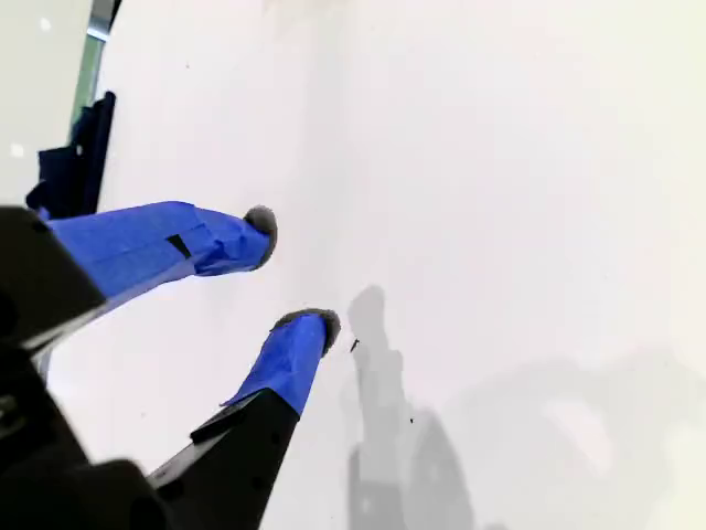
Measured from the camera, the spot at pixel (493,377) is 14.0 cm away.
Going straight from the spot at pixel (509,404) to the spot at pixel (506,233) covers 4.8 cm.
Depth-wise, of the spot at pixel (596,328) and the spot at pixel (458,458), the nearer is the spot at pixel (596,328).
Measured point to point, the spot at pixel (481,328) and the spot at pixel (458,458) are 3.8 cm apart.
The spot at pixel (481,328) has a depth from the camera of 14.5 cm.
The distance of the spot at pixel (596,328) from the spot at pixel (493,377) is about 3.1 cm.
